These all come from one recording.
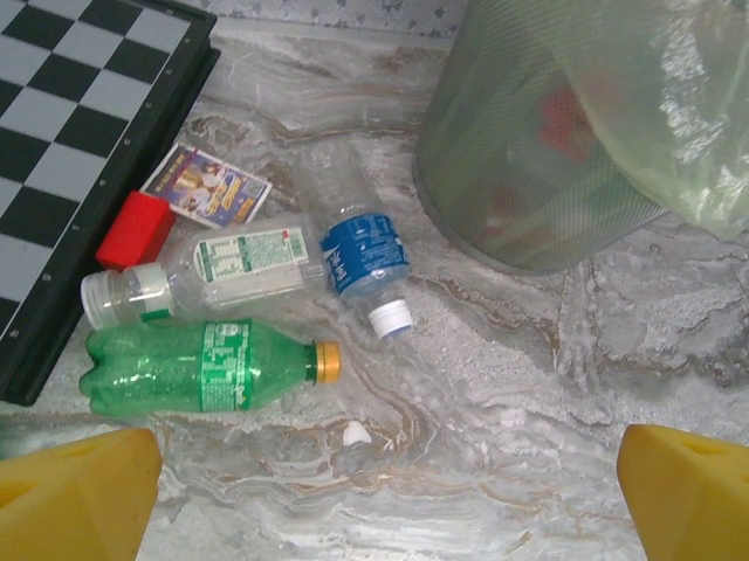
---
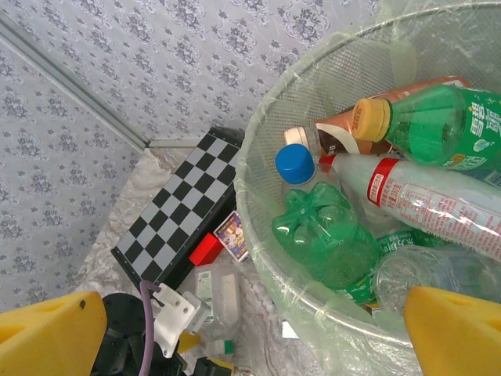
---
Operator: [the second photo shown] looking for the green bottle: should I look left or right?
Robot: Right.
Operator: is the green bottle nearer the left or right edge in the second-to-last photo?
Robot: Left.
